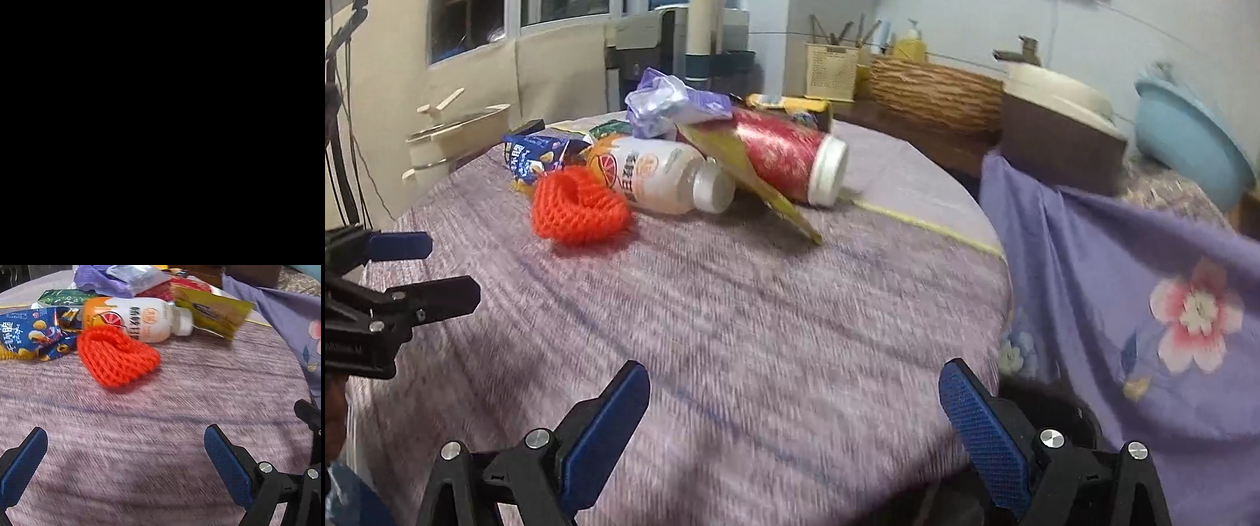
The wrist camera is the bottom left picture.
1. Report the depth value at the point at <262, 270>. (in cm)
50.5
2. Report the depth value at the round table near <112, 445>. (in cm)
16.1
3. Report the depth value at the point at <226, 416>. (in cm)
19.7
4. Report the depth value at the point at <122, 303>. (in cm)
21.3
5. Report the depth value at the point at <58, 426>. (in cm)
16.2
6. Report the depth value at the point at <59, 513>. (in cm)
11.3
